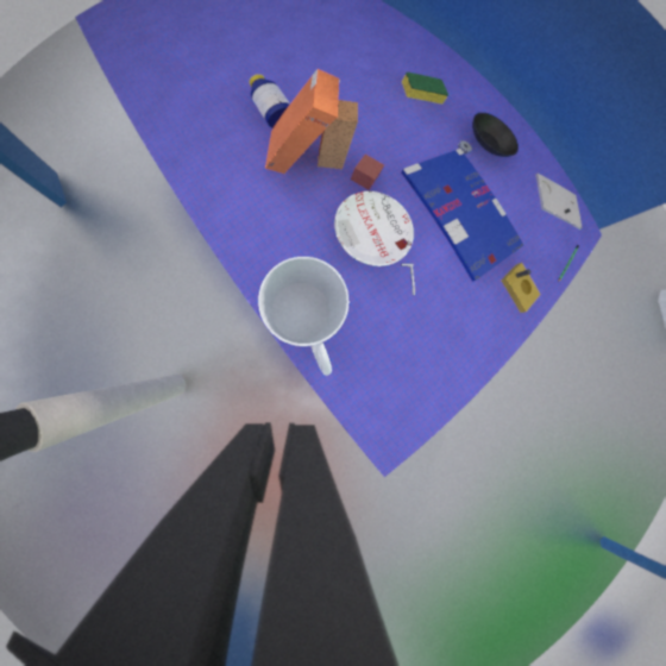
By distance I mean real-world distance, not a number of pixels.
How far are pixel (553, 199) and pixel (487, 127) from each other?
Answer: 8.6 in
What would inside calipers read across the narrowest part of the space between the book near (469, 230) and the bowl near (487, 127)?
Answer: 2.0 in
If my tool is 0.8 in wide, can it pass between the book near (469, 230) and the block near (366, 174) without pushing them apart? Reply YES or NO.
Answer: YES
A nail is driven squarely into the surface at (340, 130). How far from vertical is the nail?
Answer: 90 deg
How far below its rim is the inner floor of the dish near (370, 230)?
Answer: 0.7 in
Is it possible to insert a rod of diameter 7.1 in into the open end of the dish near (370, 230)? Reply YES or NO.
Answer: NO
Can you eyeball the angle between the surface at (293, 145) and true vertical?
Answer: 0 deg
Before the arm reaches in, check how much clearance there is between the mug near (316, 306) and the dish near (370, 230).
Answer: 2.3 in
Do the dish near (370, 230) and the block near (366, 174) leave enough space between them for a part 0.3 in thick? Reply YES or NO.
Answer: YES
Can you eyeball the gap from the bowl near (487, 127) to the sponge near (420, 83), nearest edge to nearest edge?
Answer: 2.7 in
